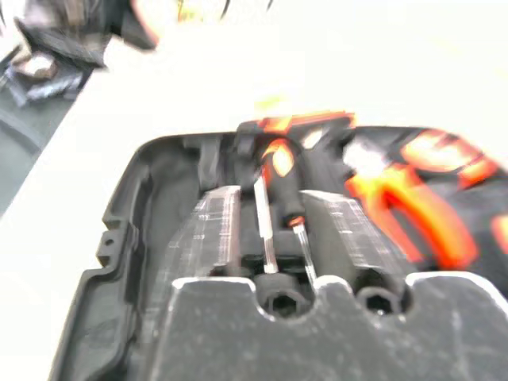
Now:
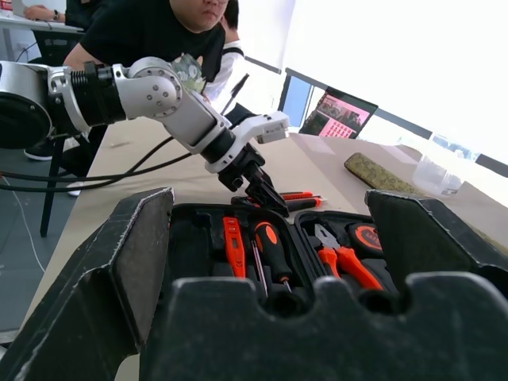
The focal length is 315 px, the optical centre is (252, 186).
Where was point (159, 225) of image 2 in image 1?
on the gripper
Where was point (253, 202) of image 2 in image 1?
[263, 127]
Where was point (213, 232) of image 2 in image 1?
[202, 168]
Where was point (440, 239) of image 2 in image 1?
on the gripper
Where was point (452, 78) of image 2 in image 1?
out of view
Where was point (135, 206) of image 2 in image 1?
on the gripper
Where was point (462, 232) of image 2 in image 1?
on the gripper
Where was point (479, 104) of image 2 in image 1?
out of view
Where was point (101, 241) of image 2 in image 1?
on the gripper
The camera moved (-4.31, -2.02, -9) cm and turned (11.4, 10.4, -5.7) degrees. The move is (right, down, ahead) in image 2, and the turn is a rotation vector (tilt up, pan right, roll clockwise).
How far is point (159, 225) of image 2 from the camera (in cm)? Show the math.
Same point in image 1: it moves with the camera, so can't triangulate
Depth by eye ≈ 8.8 cm
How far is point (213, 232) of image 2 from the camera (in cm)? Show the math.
Same point in image 1: (202, 168)
Lens distortion: small
Without the rotation = (202, 168) rotated by (-11.4, -10.4, 5.7) degrees = (139, 224)
Parallax in x = 139 - 213 = -74 px
Pixels from centre = 139 - 252 = -113 px
Depth = (focal length × move right - pixels from centre × move ahead) / parallax = (315 × (-4.31) - (-113) × (-9)) / (-74) = (-1357.65 - 1017) / (-74) = -2374.65 / (-74) = 32.1 cm
